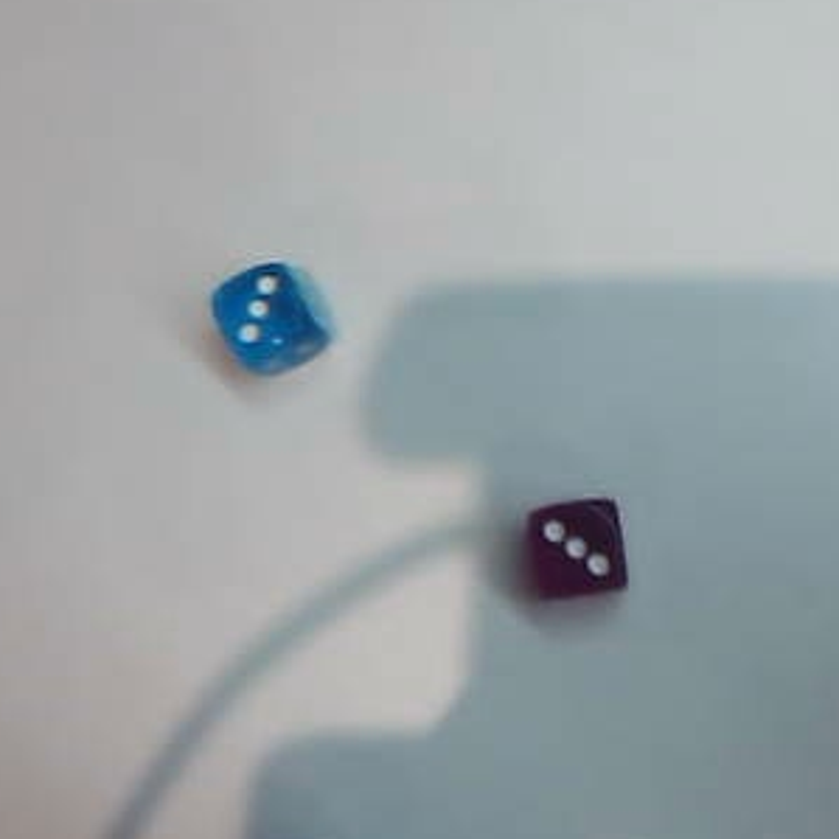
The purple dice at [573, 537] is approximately 0.012 meters in width.
